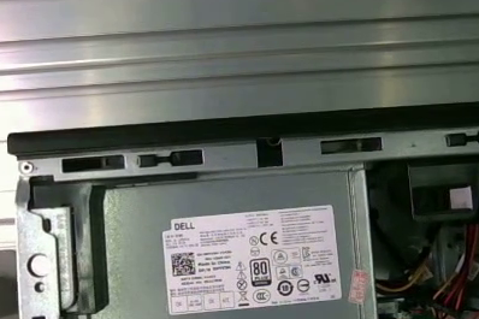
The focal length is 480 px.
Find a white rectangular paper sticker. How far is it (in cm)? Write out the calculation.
Position in the image: (252, 260)
Opposite edges: (165, 268), (336, 252)
Span in pixels = √((336 - 165)² + (268 - 252)²) = 172 px
Real span ≈ 7.7 cm
Depth = focal length · real span / span in pixels = 480 · 7.7 / 172 = 21.5 cm
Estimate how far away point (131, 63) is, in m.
0.378
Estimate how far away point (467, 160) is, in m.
0.216
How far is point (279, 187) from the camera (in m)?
0.214
